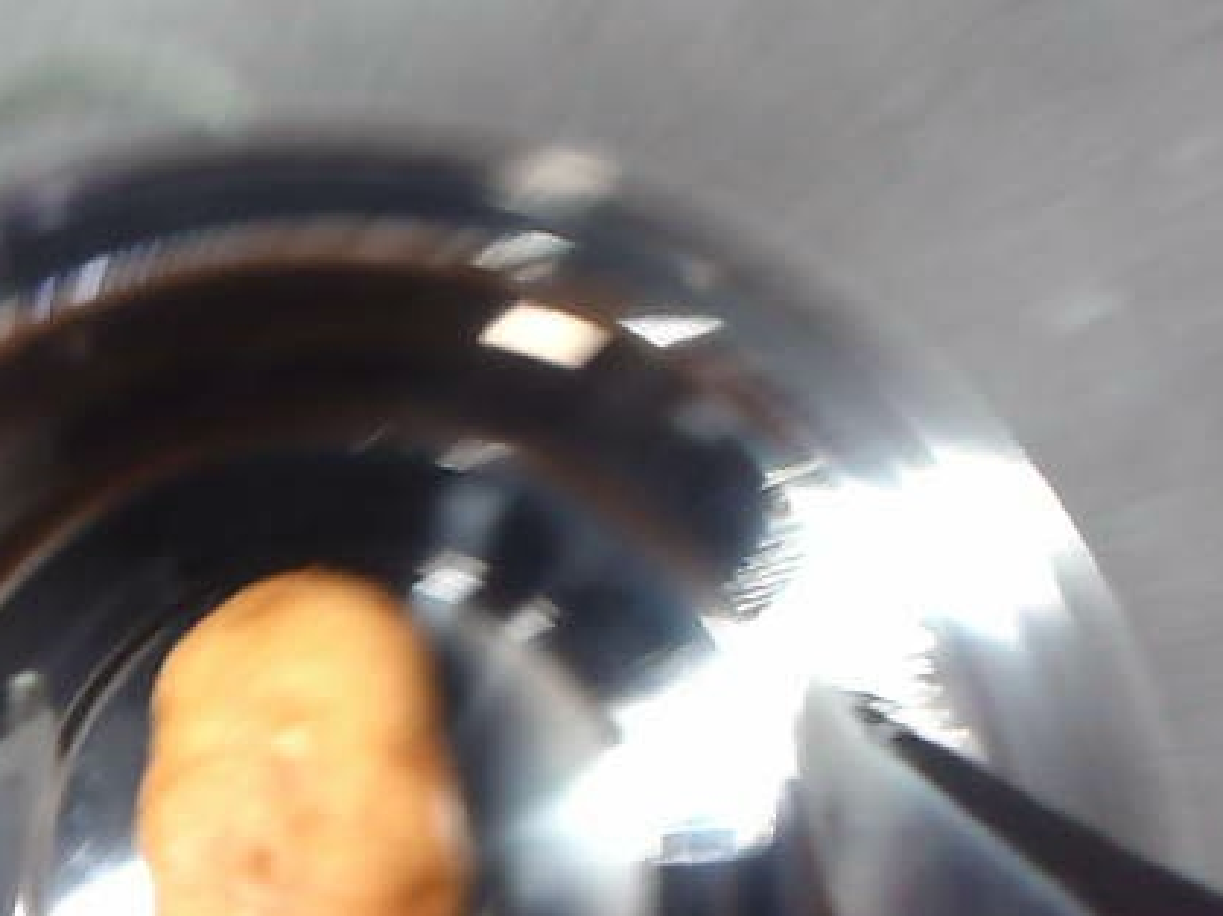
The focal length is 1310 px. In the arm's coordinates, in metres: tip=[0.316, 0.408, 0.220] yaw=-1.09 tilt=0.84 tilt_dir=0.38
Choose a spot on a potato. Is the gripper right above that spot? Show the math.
Potato: pixel (302, 838)
Going straight down, the gripper lands at: (361, 870)
Offset right in the image ≈ -0.010 m
Offset up in the image ≈ 0.005 m
Image right, in the arm's axes = (cos(yaw), sin(yaw)) = (cos(-1.09), sin(-1.09)) = (0.462, -0.887)
Image up, in the arm's axes = (-sin(yaw), cos(yaw)) = (0.887, 0.462)
Move = offset right · image right + offset up · image up = -0.010 · (0.462, -0.887) + 0.005 · (0.887, 0.462) = (0.000, 0.011) m
Goal = tip + move = (0.316, 0.408) + (0.000, 0.011) = (0.316, 0.419) m
Length of the move = √(0.000² + 0.011²) = 0.011 m
Lined up (within 0.02 m)? 0.011 < 0.02, so yes
